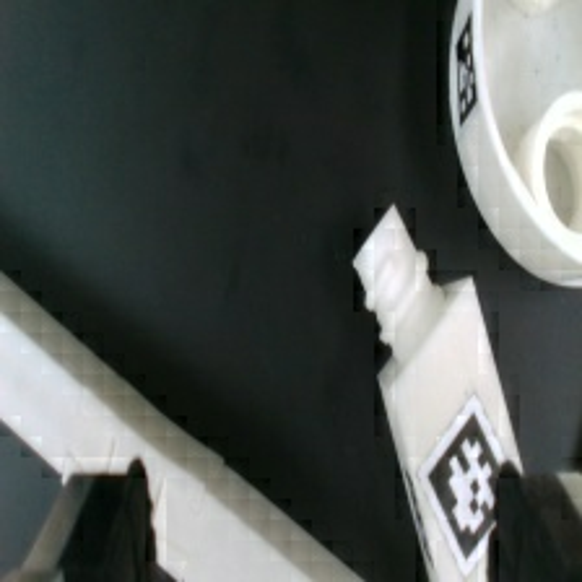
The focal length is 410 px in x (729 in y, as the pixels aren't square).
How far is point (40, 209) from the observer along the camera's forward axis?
190 mm

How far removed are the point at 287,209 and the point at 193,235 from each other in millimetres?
43

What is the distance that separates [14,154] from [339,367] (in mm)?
160

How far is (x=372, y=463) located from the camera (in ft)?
0.578

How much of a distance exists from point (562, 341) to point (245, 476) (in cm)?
13.8

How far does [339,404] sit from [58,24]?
16.3 cm

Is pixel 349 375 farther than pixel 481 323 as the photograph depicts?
Yes

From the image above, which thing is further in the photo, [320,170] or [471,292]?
[320,170]

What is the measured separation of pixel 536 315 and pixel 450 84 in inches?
2.60

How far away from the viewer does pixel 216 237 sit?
0.605ft

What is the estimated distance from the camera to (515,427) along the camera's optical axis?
0.173 m

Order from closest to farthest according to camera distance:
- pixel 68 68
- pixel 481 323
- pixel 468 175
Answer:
pixel 481 323 < pixel 468 175 < pixel 68 68

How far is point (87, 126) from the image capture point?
0.190m

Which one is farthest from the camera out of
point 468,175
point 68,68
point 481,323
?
point 68,68

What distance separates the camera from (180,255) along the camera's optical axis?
185 millimetres

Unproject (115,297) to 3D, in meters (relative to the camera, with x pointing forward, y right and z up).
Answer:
(0.187, -0.081, -0.003)

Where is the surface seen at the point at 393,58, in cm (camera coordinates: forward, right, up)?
(18.2, 4.3, 5.7)

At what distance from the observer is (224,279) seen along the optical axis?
0.602 feet

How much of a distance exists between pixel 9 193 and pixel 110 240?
51mm

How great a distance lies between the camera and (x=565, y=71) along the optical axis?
16.6cm

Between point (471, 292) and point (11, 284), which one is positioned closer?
point (471, 292)

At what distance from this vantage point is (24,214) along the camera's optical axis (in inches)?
7.50

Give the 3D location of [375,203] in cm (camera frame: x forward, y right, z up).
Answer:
(18.0, 3.5, 2.0)
